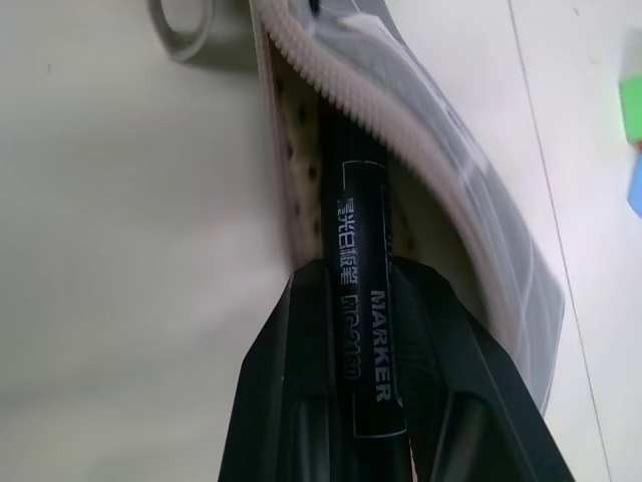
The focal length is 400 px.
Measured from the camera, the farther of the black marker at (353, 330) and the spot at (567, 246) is the spot at (567, 246).
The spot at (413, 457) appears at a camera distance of 2.9 in.
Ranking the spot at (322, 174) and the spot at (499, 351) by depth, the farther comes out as the spot at (322, 174).
